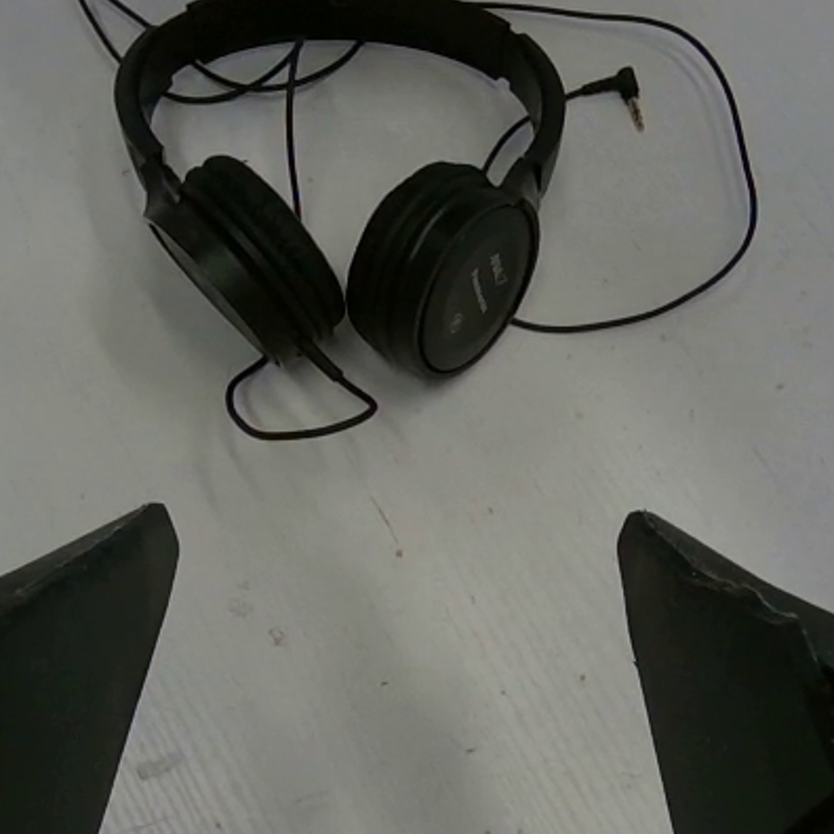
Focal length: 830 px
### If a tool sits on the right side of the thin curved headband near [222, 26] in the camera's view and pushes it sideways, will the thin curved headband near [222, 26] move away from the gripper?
yes

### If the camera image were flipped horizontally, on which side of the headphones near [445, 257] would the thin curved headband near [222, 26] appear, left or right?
right

